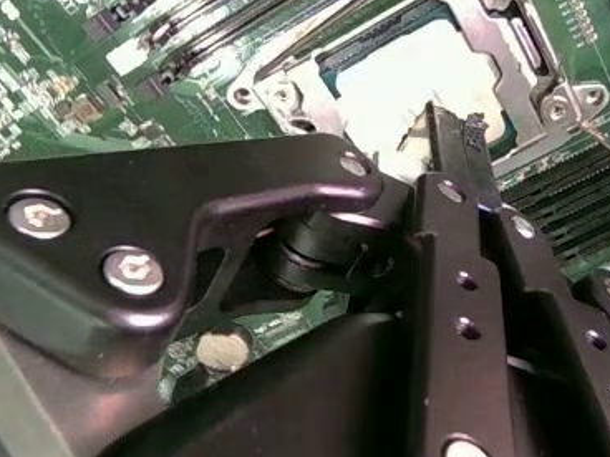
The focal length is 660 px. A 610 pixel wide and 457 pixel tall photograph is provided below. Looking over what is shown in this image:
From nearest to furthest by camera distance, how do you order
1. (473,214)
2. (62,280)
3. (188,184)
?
(62,280) → (188,184) → (473,214)

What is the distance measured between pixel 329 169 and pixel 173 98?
0.114m

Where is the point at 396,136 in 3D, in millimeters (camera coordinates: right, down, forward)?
(28, -28, 199)

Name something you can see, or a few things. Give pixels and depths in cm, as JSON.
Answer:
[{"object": "cpu", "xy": [392, 75], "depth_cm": 18.8}]

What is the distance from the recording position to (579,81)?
0.192 metres

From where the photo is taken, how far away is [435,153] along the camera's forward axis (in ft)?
0.453

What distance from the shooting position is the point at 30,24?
199 mm

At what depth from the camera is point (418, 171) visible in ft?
0.437

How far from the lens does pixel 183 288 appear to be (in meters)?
0.076

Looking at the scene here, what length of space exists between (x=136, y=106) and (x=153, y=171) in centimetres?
12.8

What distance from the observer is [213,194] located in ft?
0.298

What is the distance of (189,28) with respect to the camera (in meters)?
0.191

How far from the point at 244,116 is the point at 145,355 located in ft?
0.470

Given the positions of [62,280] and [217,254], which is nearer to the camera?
[62,280]

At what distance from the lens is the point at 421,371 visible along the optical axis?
0.237ft

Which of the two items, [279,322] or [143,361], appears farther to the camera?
[279,322]

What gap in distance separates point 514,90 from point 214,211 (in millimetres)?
129

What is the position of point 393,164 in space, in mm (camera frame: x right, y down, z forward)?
(18, -13, 134)
